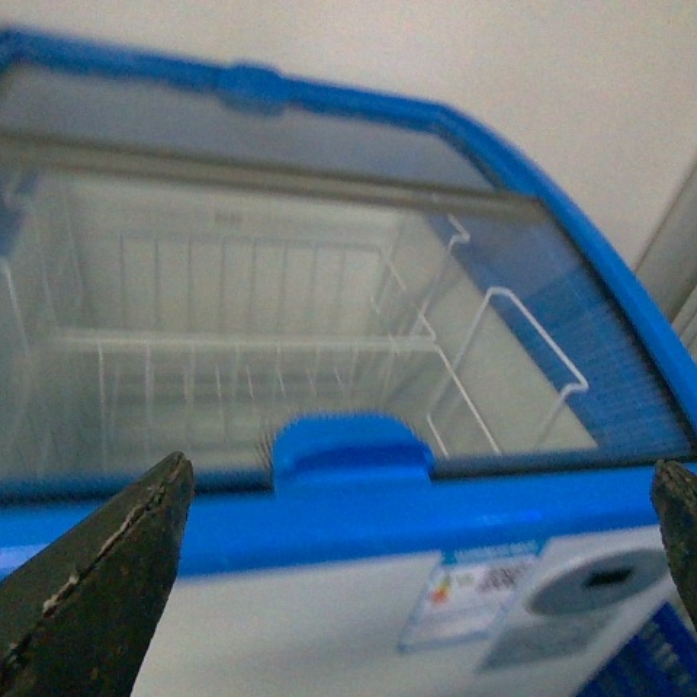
To grasp the fridge at pixel (x=487, y=514), the jaws have to slide right.
Counting only the direction the gripper points, the fridge at pixel (x=487, y=514) is ahead of the jaw tips by five inches.
